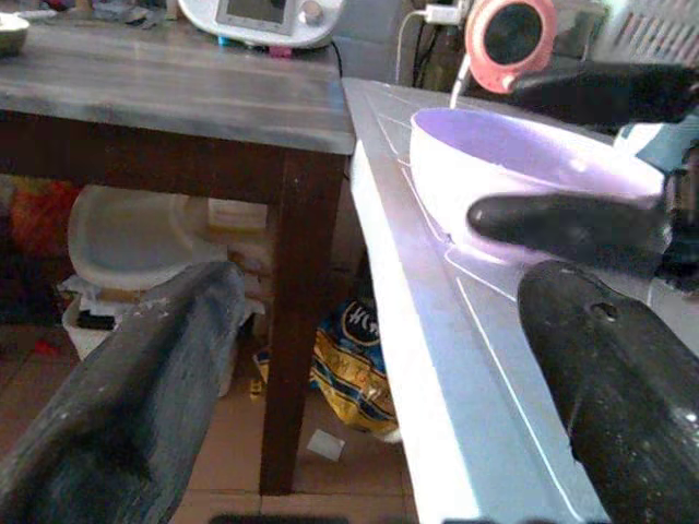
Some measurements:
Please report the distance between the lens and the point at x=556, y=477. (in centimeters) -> around 14.3 centimeters
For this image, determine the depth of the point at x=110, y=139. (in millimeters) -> around 383 millimeters
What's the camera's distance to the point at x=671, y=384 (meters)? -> around 0.061 meters
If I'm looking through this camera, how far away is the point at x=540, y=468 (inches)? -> around 5.7 inches
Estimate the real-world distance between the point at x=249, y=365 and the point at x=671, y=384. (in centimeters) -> around 100.7 centimeters
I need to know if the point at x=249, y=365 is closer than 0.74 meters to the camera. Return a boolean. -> false
